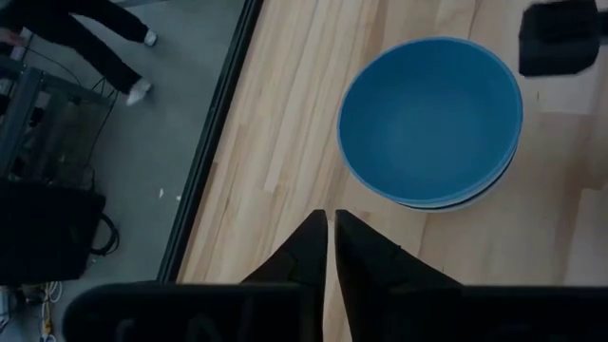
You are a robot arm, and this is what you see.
Is the blue bowl at <431, 112> more than 10 centimetres wide, edge to edge?

Yes

